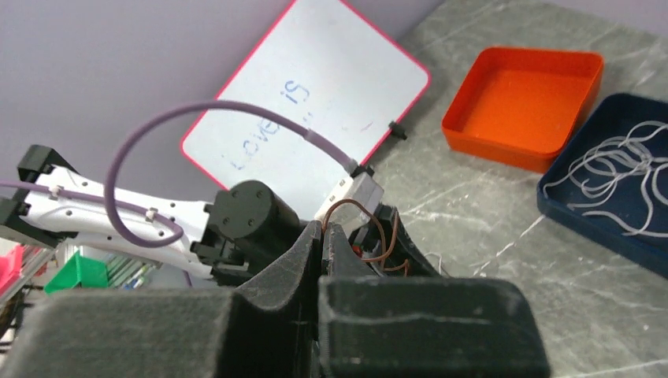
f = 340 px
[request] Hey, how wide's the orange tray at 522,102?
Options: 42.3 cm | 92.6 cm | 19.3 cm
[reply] 19.3 cm
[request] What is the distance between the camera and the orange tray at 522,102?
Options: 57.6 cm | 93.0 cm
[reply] 57.6 cm
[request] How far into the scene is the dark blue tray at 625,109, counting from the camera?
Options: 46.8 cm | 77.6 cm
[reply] 46.8 cm
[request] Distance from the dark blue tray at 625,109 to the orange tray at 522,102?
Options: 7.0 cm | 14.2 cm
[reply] 14.2 cm
